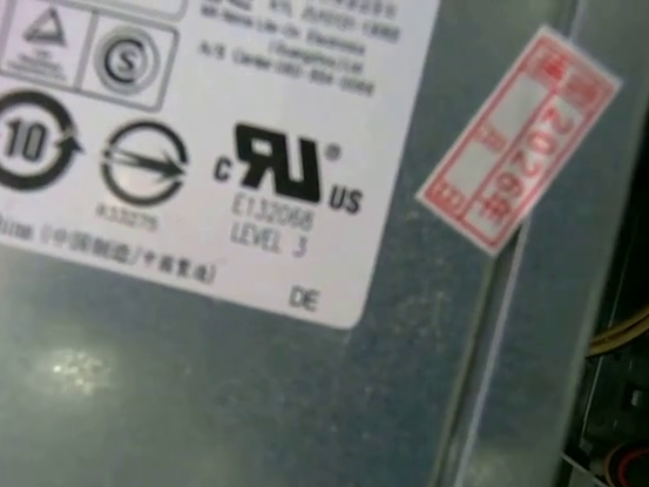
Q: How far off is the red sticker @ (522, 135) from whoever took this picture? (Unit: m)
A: 0.032m
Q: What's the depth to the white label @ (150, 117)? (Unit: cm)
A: 3.1cm
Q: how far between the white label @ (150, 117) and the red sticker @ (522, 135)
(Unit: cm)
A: 2.6cm
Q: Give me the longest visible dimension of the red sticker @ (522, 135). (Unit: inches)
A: 0.6in
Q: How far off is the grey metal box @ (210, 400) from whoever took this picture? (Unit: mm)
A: 32mm
